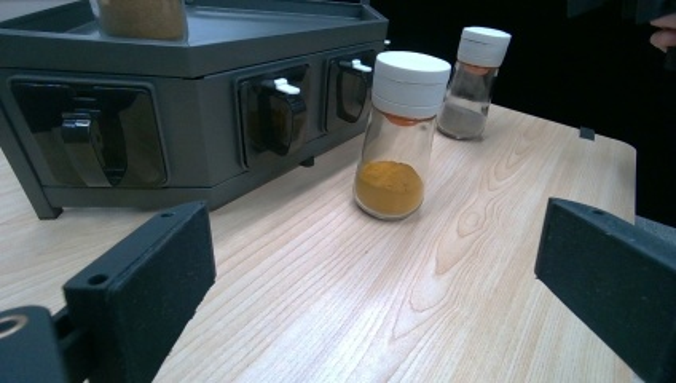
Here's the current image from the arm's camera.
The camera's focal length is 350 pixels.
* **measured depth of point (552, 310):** 24.0 cm.
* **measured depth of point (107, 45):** 22.8 cm.
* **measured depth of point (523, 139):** 51.9 cm.
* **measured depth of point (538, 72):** 104.5 cm.
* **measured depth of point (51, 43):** 22.2 cm.
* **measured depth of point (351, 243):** 27.9 cm.
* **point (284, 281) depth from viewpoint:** 23.6 cm.
